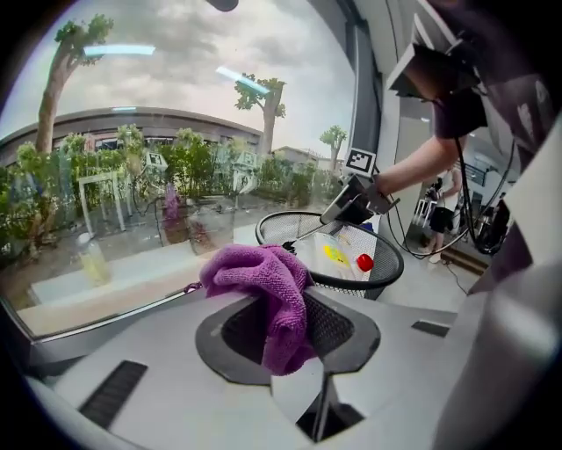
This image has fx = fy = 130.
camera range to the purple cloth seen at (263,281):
78 millimeters.
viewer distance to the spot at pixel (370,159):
231 millimeters.
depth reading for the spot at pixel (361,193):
255 millimeters.
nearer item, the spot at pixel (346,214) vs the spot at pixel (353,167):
The spot at pixel (353,167).
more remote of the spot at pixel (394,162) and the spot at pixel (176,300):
The spot at pixel (394,162).
